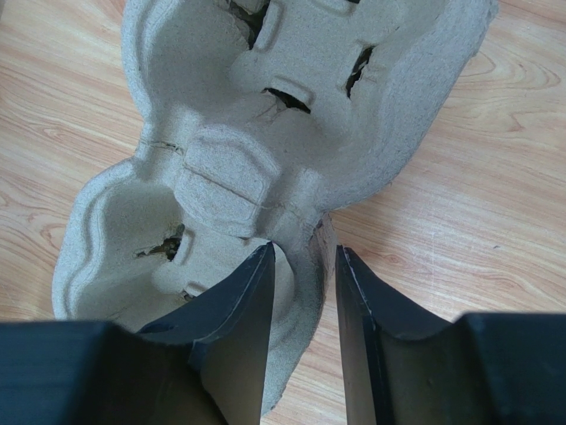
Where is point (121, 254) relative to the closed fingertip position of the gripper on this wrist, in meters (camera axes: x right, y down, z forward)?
(-0.076, 0.001, 0.015)

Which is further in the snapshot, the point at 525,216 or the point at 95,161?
the point at 95,161

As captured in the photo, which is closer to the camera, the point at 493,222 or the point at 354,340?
the point at 354,340

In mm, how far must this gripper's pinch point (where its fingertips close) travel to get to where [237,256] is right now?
45

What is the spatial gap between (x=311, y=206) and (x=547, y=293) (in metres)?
0.16

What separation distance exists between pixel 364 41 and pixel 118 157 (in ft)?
0.57

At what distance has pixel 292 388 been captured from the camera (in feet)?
0.84

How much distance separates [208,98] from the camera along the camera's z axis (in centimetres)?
14.9

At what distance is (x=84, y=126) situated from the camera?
0.819ft

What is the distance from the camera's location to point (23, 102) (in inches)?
10.11

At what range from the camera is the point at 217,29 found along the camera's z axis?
0.14 metres

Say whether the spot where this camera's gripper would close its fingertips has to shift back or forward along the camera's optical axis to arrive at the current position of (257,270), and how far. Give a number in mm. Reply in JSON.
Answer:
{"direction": "back", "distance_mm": 33}

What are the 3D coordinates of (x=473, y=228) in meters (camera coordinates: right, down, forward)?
(0.106, 0.009, 0.205)

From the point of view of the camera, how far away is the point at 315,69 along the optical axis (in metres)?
0.15

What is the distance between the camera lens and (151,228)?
173mm

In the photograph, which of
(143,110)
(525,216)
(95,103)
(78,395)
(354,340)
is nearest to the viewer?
(78,395)

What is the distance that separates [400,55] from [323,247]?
0.07 metres

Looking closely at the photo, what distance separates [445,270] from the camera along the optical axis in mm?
214

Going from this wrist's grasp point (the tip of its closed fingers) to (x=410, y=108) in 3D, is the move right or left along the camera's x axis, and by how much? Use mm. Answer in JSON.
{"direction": "right", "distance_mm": 30}

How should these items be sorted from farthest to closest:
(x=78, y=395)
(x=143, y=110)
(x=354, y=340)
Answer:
(x=143, y=110) > (x=354, y=340) > (x=78, y=395)

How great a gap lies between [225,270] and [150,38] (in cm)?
10.7

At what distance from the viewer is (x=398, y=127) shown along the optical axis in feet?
0.37

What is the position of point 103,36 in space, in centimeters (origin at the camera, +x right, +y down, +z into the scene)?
(-10.8, -10.6, 23.3)

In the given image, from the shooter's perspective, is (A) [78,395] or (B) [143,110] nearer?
(A) [78,395]

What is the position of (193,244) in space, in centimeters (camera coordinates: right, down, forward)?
(-4.4, 1.6, 19.0)

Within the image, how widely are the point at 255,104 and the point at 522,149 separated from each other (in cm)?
14.1
